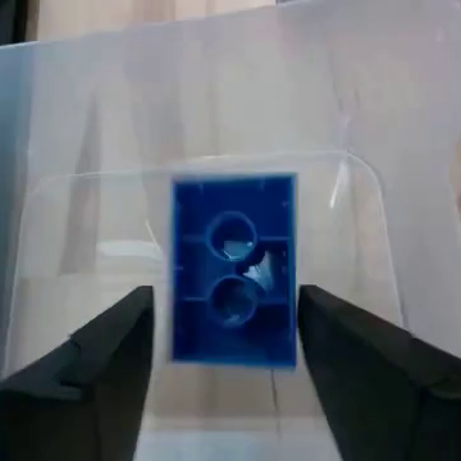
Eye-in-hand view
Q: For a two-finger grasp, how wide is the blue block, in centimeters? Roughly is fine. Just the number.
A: 3
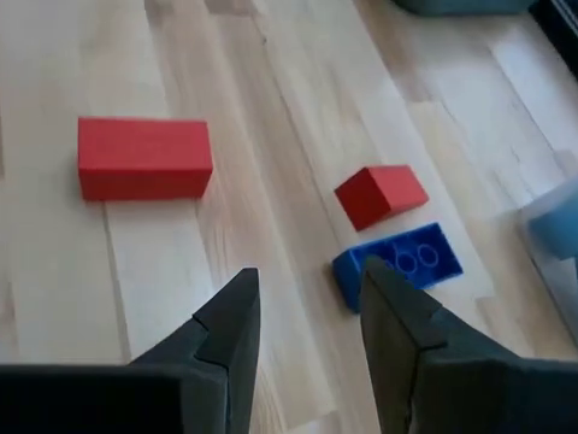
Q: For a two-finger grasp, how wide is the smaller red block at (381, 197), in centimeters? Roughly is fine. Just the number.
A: 3
